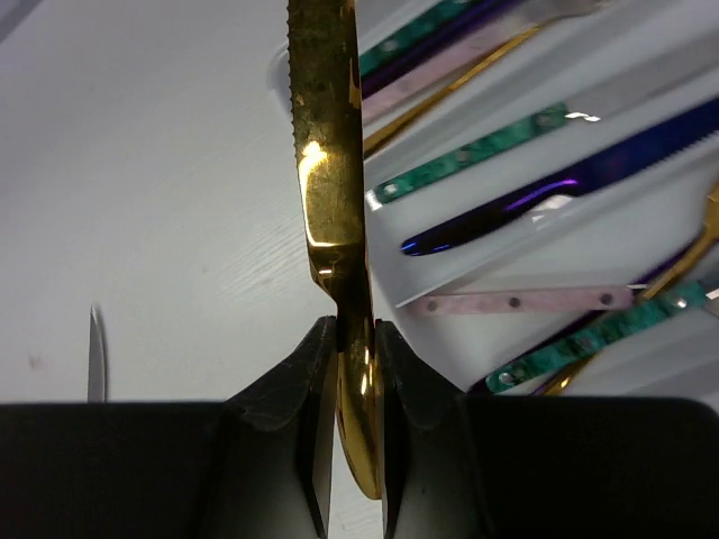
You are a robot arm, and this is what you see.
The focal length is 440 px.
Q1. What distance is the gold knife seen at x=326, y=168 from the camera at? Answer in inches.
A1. 4.7 inches.

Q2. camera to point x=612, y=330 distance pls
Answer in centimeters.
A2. 22.6 centimeters.

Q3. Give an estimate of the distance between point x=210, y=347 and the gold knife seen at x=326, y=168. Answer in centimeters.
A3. 24.5 centimeters.

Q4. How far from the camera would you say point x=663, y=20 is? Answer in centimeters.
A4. 22.3 centimeters.

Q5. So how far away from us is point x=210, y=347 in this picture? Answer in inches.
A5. 12.9 inches.

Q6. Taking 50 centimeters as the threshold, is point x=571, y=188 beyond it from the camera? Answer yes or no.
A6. No.

